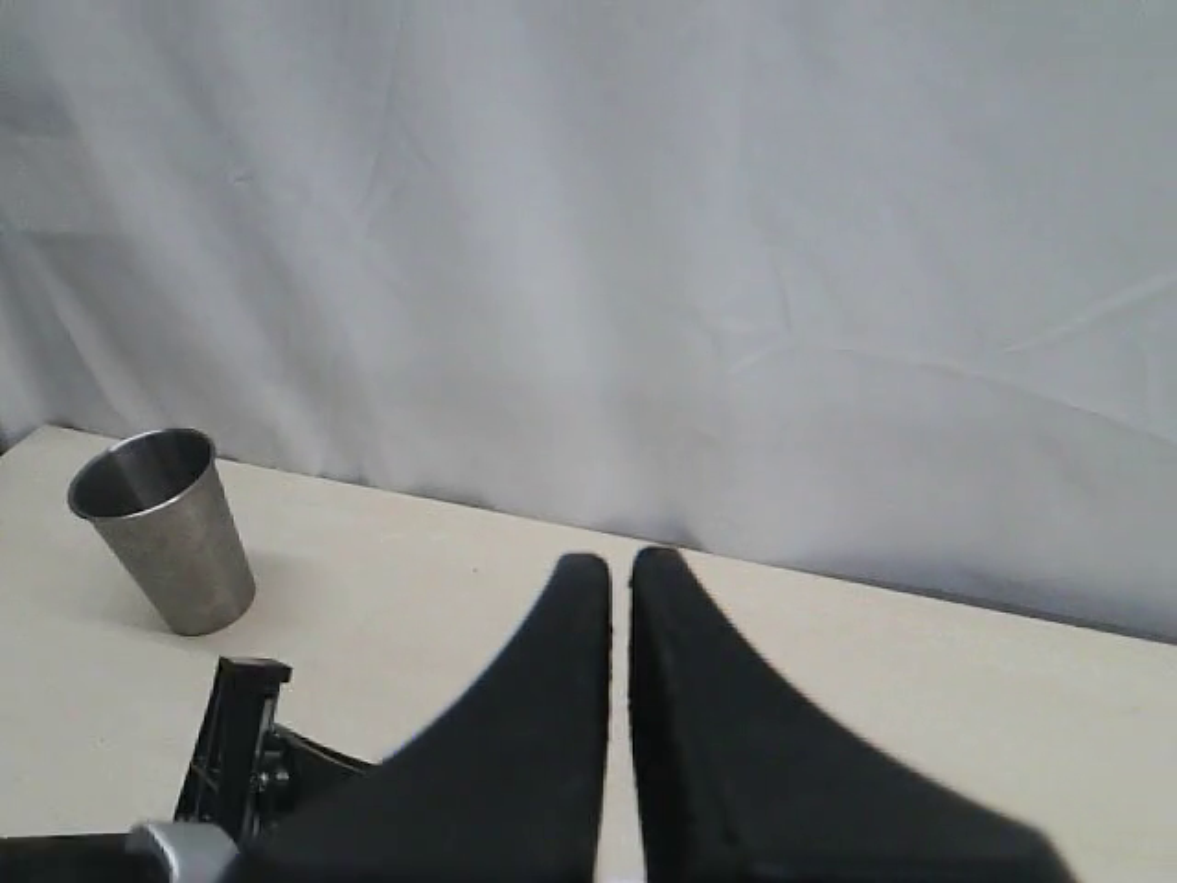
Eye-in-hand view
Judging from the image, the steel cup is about 14 centimetres long.
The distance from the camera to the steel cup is 56 centimetres.
